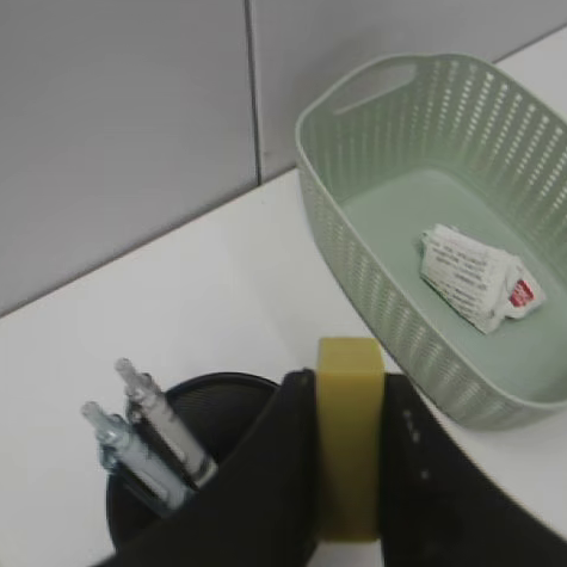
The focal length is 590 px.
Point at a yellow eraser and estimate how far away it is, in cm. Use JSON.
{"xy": [347, 437], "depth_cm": 10.5}
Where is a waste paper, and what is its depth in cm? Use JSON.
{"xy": [479, 277], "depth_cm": 35.5}
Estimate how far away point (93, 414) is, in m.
0.205
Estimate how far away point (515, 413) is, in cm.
26.6
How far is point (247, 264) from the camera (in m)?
0.386
